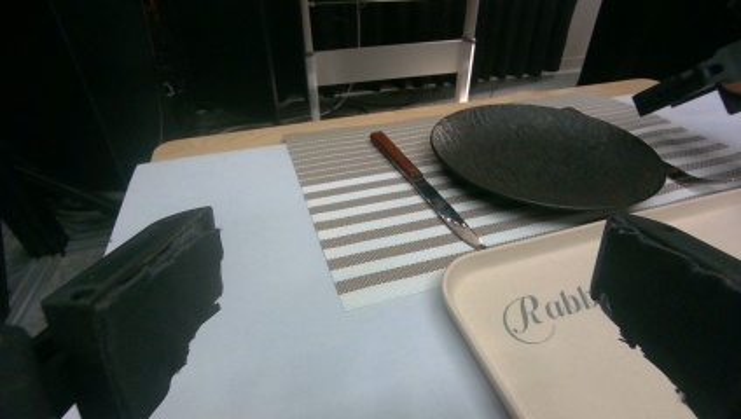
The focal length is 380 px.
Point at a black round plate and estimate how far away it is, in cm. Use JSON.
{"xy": [547, 156], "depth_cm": 37.4}
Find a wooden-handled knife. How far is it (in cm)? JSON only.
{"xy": [425, 187], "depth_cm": 33.9}
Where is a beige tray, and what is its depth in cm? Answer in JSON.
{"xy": [560, 341], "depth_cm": 21.3}
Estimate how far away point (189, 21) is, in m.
1.641
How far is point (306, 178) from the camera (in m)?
0.361
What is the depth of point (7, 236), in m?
1.241
